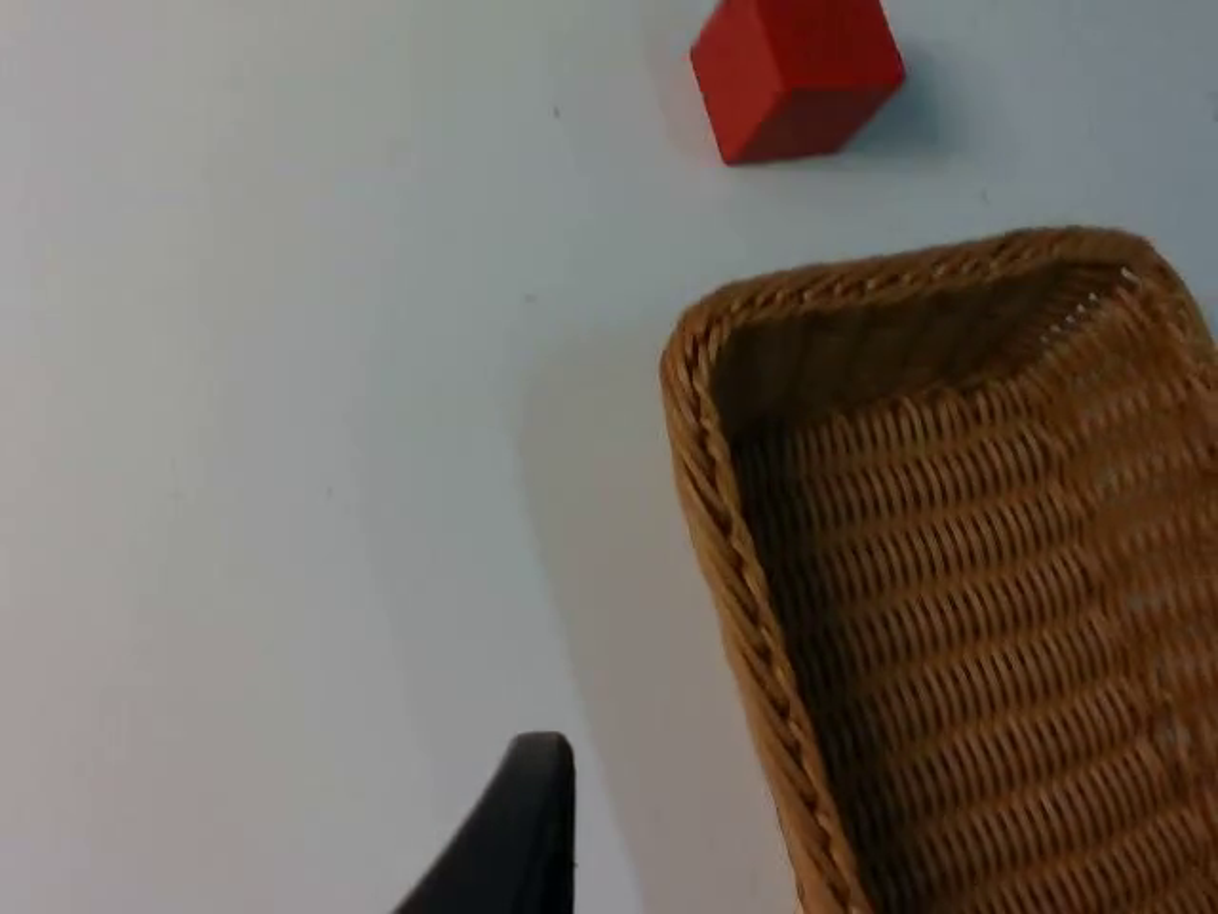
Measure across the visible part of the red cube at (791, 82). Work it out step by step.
True size ≈ 7.3 cm
Endpoints: (697, 82), (903, 82)
Apparent size = 903 - 697 = 206 px
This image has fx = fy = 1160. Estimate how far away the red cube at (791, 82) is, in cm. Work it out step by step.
Depth = focal length × true size / apparent size = 1160 × 7.3 / 206 = 41.1 cm
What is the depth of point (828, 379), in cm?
38.0
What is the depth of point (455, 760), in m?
0.34
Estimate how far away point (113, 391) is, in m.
0.34
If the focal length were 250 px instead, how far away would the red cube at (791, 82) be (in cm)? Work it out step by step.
Depth = focal length × true size / apparent size = 250 × 7.3 / 206 = 8.9 cm
